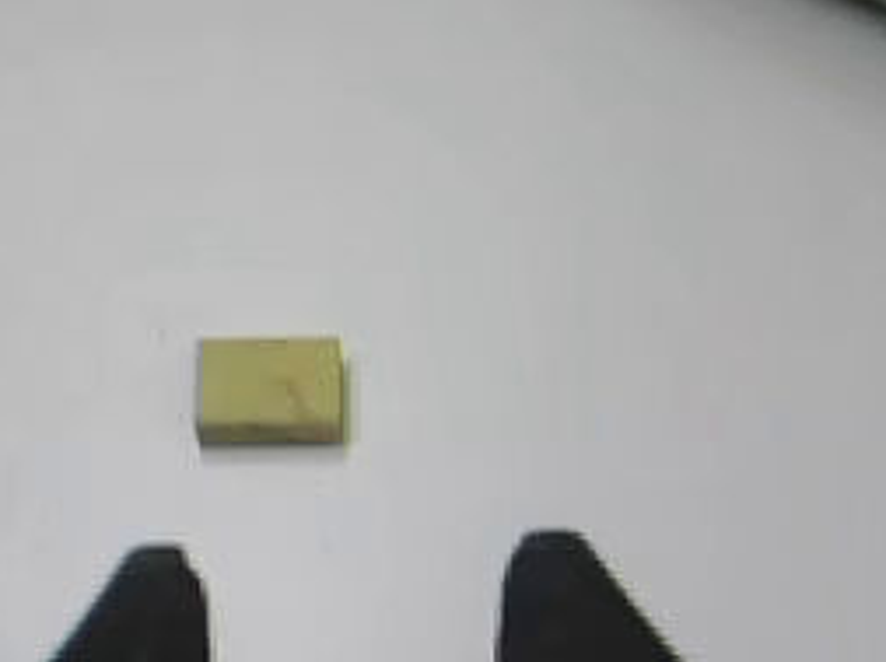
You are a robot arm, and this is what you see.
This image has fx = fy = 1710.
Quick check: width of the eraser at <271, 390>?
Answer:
about 32 millimeters
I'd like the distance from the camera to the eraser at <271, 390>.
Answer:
about 354 millimeters
